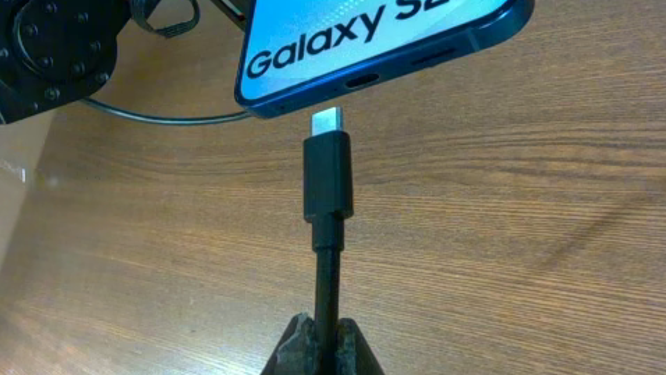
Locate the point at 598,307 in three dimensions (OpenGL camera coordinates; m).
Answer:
(0.152, -0.068, -0.260)

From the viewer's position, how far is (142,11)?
0.216 meters

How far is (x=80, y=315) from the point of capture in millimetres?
557

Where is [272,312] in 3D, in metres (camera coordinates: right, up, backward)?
(-0.052, -0.107, -0.391)

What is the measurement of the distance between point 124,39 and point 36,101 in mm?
590

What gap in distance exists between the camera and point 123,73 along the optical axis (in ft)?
2.257

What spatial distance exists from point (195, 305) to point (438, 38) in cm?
41.5

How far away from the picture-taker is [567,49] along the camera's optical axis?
312 mm

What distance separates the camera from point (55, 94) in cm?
20.9

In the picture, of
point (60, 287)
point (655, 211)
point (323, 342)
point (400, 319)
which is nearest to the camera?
point (323, 342)

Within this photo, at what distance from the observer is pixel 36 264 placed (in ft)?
2.169

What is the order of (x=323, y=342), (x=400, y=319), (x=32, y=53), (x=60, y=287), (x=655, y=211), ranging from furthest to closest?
(x=60, y=287)
(x=400, y=319)
(x=655, y=211)
(x=32, y=53)
(x=323, y=342)

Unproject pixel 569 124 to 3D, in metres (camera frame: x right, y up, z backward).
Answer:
(0.156, 0.041, -0.297)

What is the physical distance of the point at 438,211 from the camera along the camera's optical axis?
0.332 meters

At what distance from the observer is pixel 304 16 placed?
0.118 meters

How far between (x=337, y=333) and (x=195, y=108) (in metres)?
0.509

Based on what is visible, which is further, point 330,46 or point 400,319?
point 400,319

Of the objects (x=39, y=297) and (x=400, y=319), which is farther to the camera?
(x=39, y=297)

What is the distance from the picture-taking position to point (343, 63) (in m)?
0.104

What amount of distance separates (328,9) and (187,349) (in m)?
0.403

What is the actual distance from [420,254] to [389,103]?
0.133 m

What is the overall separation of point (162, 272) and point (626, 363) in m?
0.423

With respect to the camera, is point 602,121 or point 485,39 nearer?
point 485,39
